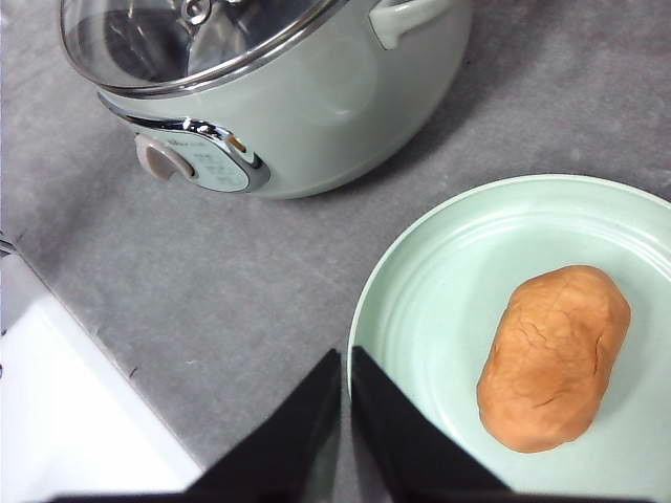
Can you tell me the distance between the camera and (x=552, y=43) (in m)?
0.32

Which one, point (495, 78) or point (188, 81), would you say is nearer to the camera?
point (188, 81)

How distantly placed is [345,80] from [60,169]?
14.51 inches

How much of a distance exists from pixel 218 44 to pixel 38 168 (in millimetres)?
255

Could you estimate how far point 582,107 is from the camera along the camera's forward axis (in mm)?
297

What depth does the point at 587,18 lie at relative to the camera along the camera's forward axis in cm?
31.7

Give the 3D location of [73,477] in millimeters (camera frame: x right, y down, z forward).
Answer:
(-193, 162, 339)

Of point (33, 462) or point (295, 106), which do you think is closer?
point (295, 106)

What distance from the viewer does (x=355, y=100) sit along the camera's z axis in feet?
0.84

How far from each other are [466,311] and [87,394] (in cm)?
28.8

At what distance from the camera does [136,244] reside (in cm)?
40.0

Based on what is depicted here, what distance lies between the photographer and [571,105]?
0.30 m

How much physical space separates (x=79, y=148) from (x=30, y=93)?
0.15 meters

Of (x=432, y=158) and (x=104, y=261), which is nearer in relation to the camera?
(x=432, y=158)

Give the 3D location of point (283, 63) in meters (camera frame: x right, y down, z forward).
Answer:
(-0.029, -0.089, 0.226)

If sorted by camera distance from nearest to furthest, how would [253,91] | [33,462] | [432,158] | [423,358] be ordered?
[253,91]
[423,358]
[432,158]
[33,462]

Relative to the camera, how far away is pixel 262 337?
0.32 m

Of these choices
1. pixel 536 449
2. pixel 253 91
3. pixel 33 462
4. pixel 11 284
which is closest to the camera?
pixel 536 449

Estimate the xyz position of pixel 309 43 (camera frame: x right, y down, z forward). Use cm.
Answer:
(-1.6, -9.7, 22.3)

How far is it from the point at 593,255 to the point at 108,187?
0.40 metres

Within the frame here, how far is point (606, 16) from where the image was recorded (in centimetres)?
31.3

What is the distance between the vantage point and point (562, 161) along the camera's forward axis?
11.40 inches

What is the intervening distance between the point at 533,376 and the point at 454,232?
0.340ft
